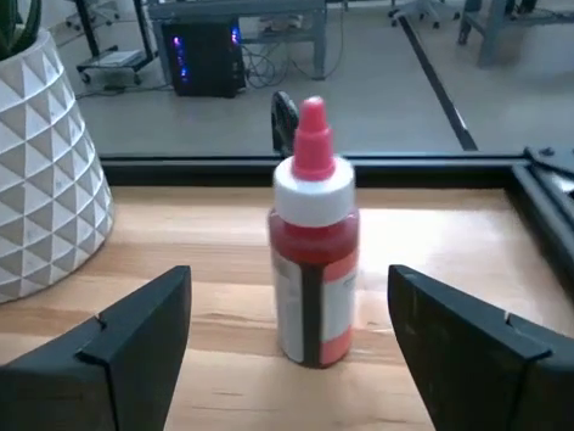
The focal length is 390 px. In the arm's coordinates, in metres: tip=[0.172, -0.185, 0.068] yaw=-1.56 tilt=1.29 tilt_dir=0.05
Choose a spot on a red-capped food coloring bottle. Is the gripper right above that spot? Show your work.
Red-capped food coloring bottle: pixel (314, 216)
Where the gripper would land: (312, 427)
Error right in the image ~ 0.009 m
Error up in the image ~ 0.029 m
Image right, in the arm's axes = (cos(yaw), sin(yaw)) = (cos(-1.56), sin(-1.56)) = (0.011, -1.000)
Image up, in the arm's axes = (-sin(yaw), cos(yaw)) = (1.000, 0.011)
Move = error right * image right + error up * image up = 0.009 * (0.011, -1.000) + 0.029 * (1.000, 0.011) = (0.029, -0.009) m
New position = tip + move = (0.172, -0.185) + (0.029, -0.009) = (0.201, -0.194) m
Distance to move = sqrt(0.029**2 + (-0.009)**2) = 0.030 m
Lined up (within 0.02 m)? 0.030 >= 0.02, so no
